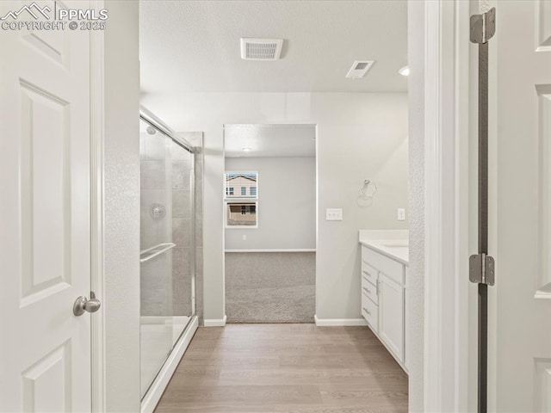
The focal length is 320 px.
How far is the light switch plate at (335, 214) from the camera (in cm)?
344.9
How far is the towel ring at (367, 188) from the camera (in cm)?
348.2
